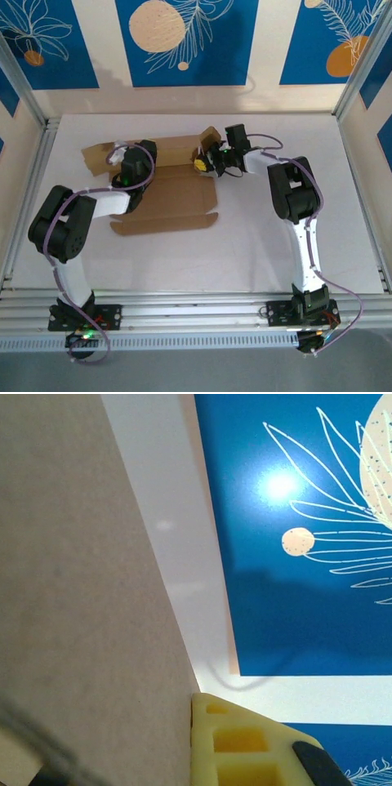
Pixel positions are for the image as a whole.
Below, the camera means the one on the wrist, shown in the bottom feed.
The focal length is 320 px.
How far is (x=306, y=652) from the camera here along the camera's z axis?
0.46m

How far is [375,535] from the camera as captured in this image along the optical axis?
0.35m

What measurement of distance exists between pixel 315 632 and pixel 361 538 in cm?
14.3

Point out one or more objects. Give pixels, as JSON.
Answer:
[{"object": "cardboard panel", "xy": [44, 557]}]

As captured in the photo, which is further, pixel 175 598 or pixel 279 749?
pixel 175 598

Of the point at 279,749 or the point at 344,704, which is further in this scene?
the point at 344,704

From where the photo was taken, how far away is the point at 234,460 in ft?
1.05

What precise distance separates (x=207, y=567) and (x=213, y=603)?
0.06 metres

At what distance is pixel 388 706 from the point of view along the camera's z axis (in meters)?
0.50

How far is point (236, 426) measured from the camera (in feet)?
0.99

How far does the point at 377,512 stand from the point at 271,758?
34.1 centimetres

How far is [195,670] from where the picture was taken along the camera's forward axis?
513mm

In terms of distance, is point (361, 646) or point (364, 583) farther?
point (361, 646)

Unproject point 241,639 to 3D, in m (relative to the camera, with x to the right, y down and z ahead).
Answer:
(0.064, 0.072, 0.463)

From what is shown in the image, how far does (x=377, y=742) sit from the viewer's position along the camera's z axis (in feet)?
1.84

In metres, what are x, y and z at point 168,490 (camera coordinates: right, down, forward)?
(-0.030, -0.108, 0.347)

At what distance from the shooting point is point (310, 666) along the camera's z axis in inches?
18.74

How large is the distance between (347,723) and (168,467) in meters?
0.50
